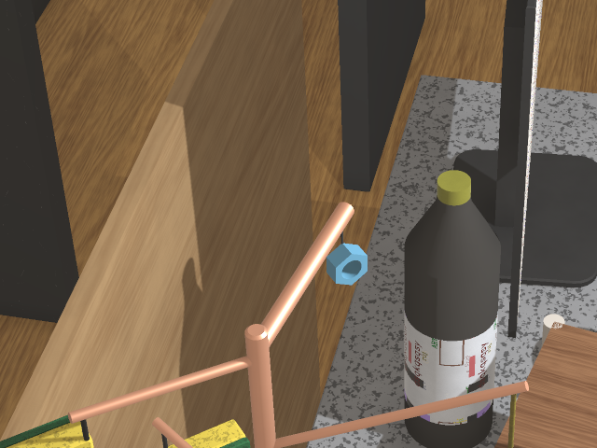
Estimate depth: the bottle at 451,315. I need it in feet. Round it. 5 ft
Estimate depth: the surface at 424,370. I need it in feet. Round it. 5 ft
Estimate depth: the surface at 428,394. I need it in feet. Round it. 5 ft
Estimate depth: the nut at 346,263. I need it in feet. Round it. 4 ft
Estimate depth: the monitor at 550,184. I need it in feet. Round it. 6 ft
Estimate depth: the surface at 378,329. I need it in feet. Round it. 6 ft
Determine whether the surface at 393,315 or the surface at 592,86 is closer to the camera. the surface at 393,315
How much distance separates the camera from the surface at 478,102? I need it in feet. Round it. 7 ft
